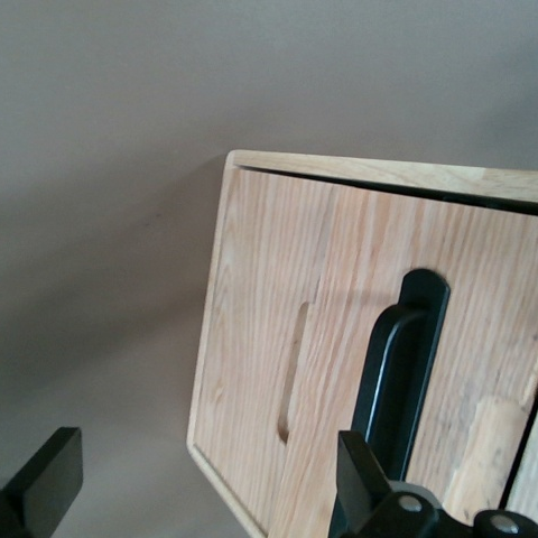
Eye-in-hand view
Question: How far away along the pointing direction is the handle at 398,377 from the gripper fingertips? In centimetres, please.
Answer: 8.0 centimetres

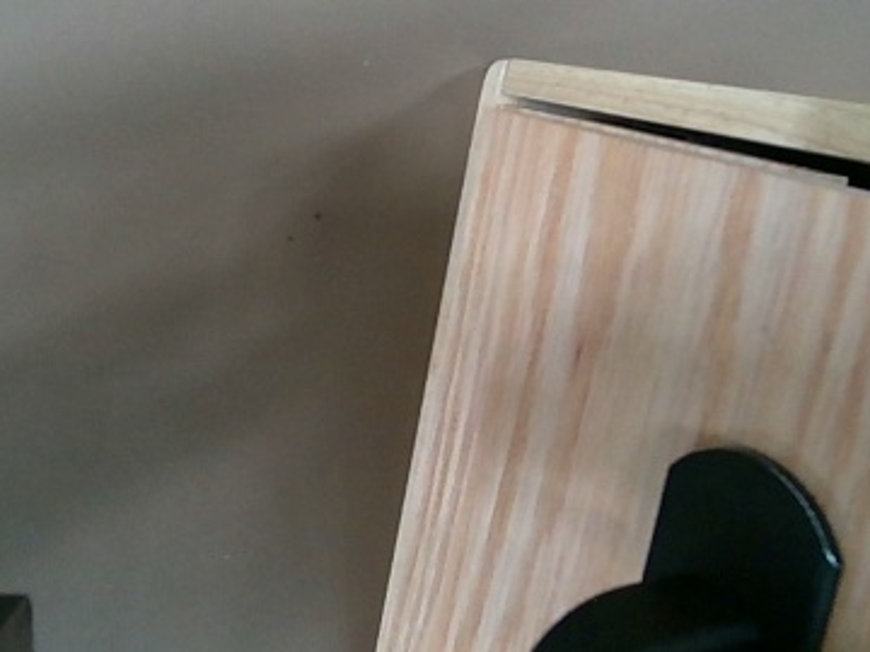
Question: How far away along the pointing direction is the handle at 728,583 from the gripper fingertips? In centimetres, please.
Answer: 3.7 centimetres

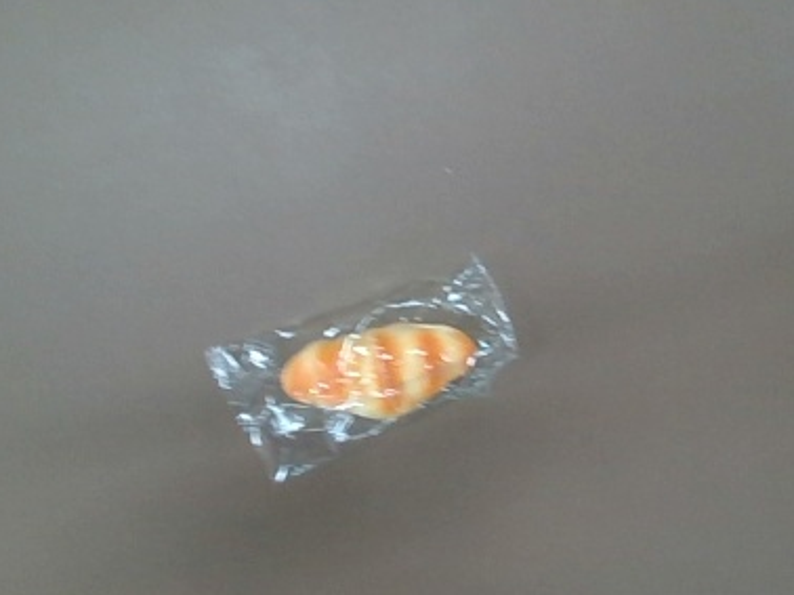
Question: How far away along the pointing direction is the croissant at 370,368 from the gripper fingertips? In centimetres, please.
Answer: 38.7 centimetres

